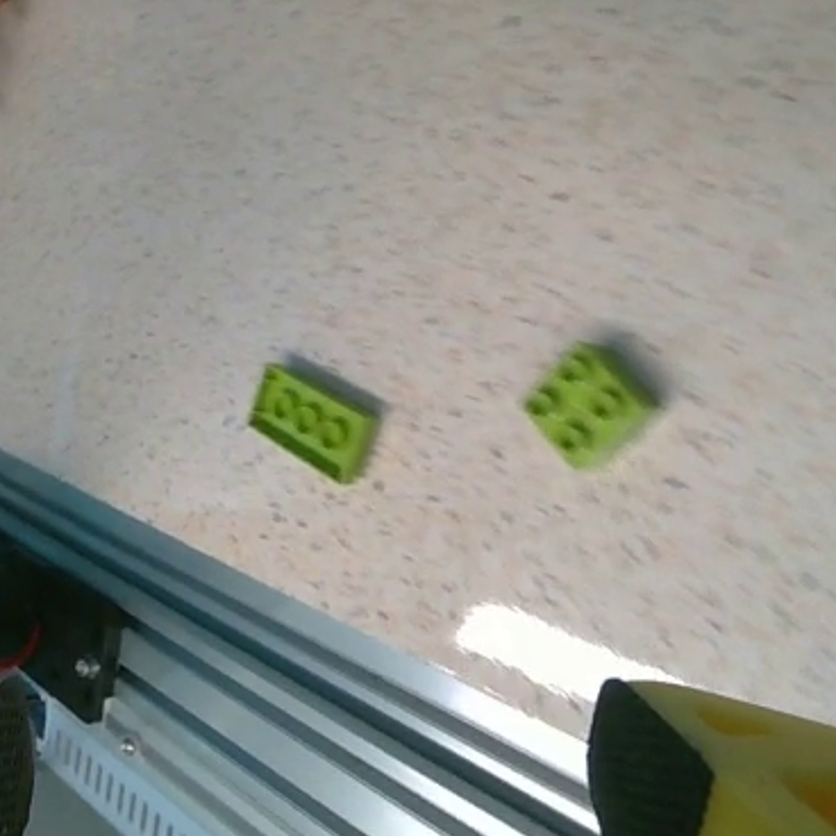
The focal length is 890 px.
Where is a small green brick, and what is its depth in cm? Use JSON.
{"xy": [325, 430], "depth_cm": 38.5}
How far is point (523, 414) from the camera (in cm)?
33.1
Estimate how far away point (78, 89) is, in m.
0.554
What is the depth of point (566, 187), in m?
0.323
